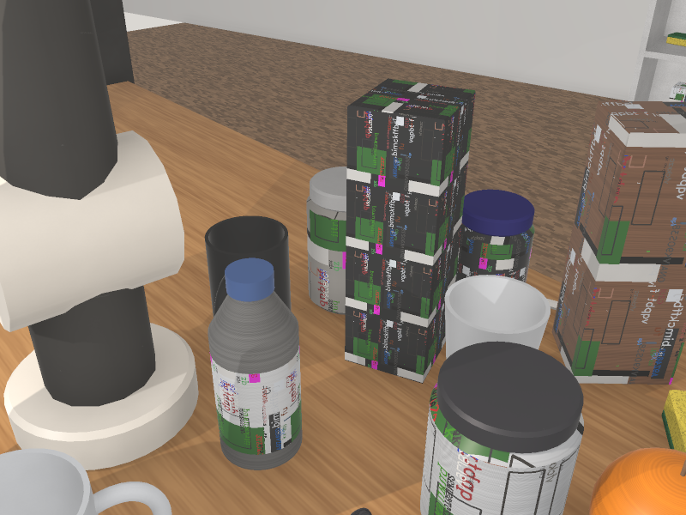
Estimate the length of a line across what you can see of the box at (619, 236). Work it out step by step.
Physical size ~ 21.9 cm
Opposite edges: (618, 383), (621, 101)
Apparent size = sqrt((621 - 618)**2 + (383 - 101)**2) = 282 px
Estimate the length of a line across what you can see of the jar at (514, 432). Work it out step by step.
Physical size ~ 8.3 cm
Opposite edges: (427, 424), (581, 439)
Apparent size = sqrt((581 - 427)**2 + (439 - 424)**2) = 155 px
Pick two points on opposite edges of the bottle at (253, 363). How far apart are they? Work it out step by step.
Physical size ~ 5.6 cm
Opposite edges: (212, 368), (299, 359)
Apparent size = sqrt((299 - 212)**2 + (368 - 359)**2) = 87 px
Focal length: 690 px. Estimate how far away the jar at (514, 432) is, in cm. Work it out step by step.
Depth = focal length * physical size / apparent size = 690 * 8.3 / 155 = 36.9 cm
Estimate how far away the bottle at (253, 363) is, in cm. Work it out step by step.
Depth = focal length * physical size / apparent size = 690 * 5.6 / 87 = 44.4 cm
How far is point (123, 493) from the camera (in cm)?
35.6
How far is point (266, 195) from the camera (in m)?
0.846
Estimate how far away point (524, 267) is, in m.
0.572
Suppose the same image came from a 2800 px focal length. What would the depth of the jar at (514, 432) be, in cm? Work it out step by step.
Depth = focal length * physical size / apparent size = 2800 * 8.3 / 155 = 149.9 cm
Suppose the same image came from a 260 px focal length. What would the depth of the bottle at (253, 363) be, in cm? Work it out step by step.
Depth = focal length * physical size / apparent size = 260 * 5.6 / 87 = 16.7 cm
